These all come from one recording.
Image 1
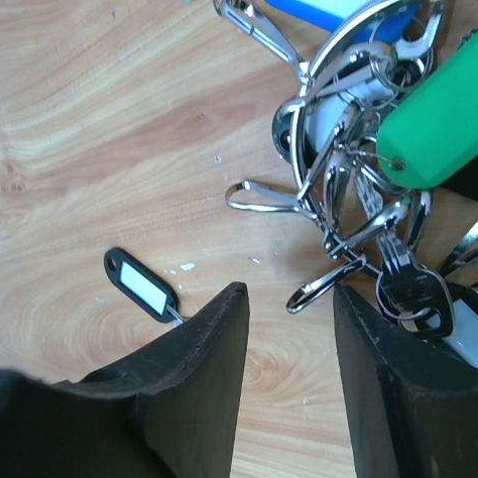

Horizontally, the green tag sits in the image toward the right.
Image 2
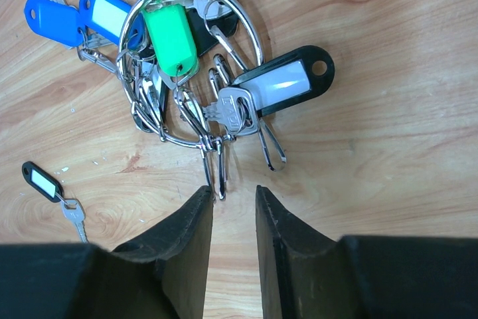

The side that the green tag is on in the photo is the left.
